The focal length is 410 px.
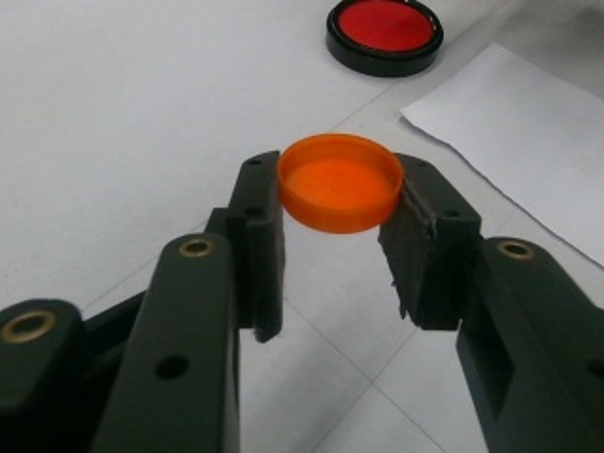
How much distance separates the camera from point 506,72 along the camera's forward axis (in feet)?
0.784

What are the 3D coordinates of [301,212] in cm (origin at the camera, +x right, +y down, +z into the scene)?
(0.0, -0.3, 10.1)

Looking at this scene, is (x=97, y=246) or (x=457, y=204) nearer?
(x=457, y=204)

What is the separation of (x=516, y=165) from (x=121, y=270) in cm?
18.5

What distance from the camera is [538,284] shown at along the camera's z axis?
69mm

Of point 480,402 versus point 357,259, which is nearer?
point 480,402

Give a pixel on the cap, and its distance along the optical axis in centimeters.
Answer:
(340,182), 10.8 centimeters

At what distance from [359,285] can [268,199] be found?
0.268 ft

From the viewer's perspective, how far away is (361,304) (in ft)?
0.514

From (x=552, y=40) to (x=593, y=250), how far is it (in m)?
0.161

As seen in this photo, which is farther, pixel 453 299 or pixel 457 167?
pixel 457 167

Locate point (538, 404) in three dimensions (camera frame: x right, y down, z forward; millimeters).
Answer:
(33, 25, 56)

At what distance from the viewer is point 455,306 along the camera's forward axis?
0.295 feet

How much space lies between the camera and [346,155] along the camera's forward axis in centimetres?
11.6

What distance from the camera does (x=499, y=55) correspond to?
24.8cm

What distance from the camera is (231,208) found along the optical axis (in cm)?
8.6

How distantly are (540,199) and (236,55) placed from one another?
0.179 m

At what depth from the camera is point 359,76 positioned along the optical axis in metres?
0.233
